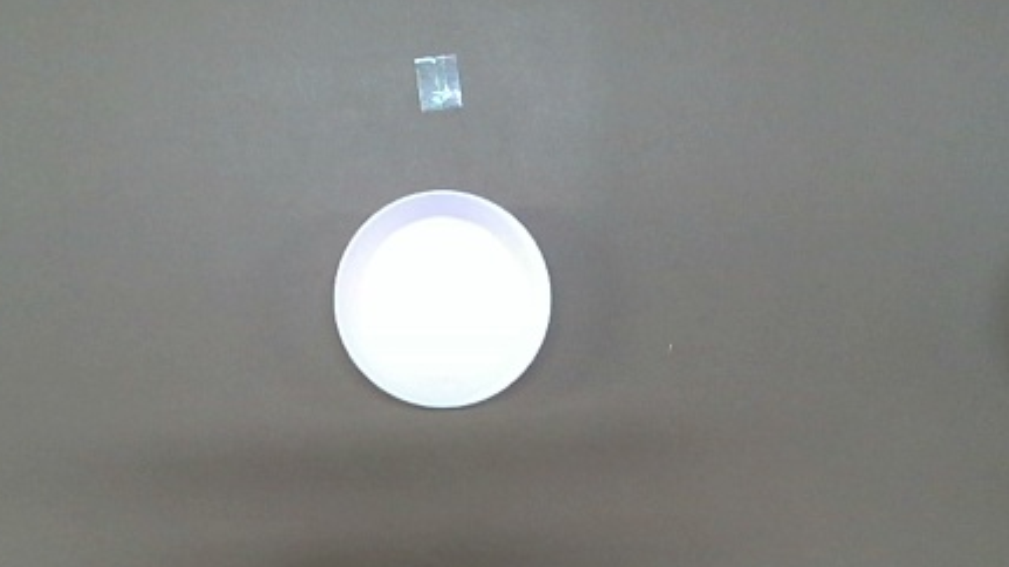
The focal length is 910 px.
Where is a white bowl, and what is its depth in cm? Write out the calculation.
Position in the image: (443, 279)
Endpoints: (442, 190), (442, 406)
Size in the image = 406 - 190 = 216 px
Physical size ≈ 12.3 cm
Depth = focal length × physical size / size in the image = 910 × 12.3 / 216 = 51.8 cm
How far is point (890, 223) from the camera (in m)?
0.535
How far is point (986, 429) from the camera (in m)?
0.553
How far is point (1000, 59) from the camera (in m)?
0.522
